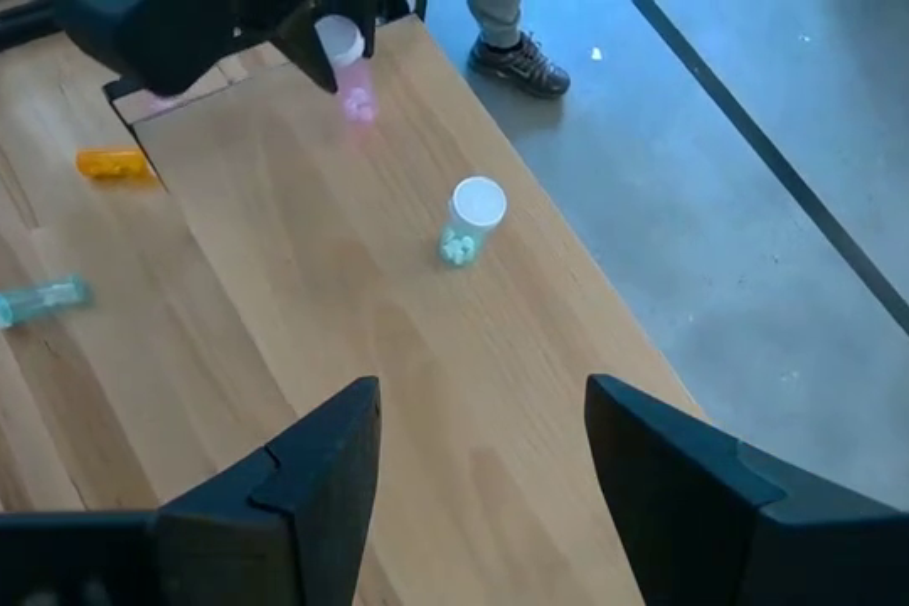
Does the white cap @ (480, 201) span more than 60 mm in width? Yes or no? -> No
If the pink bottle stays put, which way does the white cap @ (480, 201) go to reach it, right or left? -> left
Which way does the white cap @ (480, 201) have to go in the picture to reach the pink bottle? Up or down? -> up
